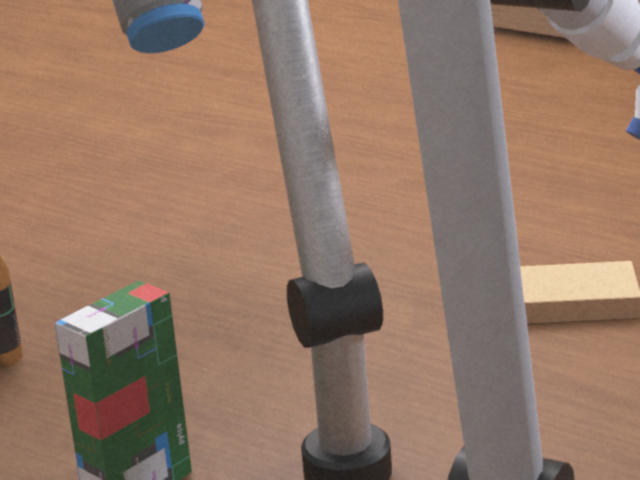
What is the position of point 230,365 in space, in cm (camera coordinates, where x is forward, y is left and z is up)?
(169.2, 8.4, -11.8)

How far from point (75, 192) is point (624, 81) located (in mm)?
707

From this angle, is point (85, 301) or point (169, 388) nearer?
point (169, 388)

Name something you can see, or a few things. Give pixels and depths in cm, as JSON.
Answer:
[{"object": "box", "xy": [125, 387], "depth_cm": 144.6}]

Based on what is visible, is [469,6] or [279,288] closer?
[469,6]

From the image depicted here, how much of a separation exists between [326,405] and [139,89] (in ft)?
3.262

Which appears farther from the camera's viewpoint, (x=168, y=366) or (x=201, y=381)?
(x=201, y=381)

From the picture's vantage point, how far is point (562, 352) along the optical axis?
1.668 m

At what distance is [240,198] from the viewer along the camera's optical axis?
2.030 meters

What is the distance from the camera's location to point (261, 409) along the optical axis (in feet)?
5.303

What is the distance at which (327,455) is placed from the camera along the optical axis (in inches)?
58.13

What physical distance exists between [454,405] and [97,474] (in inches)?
13.09

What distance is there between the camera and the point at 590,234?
188.3 cm

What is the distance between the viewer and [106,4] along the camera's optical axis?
2.695 meters

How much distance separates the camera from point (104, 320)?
4.658 ft

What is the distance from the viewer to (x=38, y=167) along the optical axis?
2153mm

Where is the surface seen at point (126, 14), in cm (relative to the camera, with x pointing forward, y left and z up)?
(174.6, 18.8, 21.9)

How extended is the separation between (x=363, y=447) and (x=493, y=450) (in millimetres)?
316
